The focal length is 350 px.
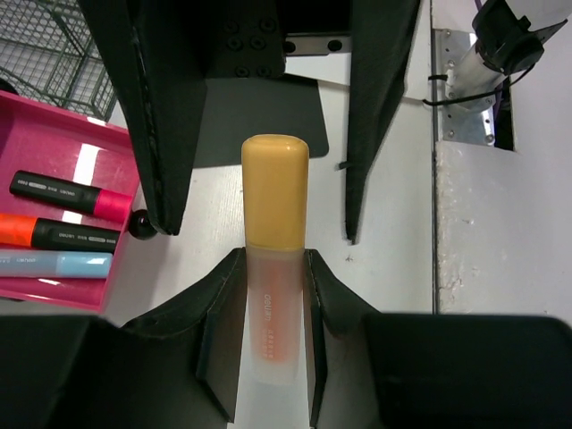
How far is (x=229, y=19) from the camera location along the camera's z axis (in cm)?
12.9

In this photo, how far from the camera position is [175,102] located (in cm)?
12.5

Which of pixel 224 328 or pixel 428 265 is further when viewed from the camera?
pixel 428 265

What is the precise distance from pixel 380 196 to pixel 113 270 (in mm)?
344

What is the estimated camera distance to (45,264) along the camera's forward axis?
302 mm

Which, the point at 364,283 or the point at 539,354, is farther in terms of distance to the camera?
the point at 364,283

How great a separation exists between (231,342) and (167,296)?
0.352 m

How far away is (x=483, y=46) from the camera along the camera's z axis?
435mm

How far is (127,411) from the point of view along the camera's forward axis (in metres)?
0.048

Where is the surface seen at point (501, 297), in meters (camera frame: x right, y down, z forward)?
(0.285, 0.104, 0.462)

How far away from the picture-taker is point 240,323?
0.424ft

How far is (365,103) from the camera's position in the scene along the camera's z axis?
0.324ft

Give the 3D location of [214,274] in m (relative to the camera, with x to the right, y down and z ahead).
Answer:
(-0.023, 0.018, 0.111)

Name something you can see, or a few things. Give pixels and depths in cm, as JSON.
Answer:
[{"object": "pink tray", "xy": [36, 152], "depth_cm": 33.1}, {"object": "highlighter", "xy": [275, 192], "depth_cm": 12.0}]

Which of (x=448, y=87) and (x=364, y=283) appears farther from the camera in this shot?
(x=448, y=87)

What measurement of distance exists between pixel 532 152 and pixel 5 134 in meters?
0.670

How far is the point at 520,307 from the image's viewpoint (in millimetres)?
461

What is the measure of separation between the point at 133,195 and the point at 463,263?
41.6cm
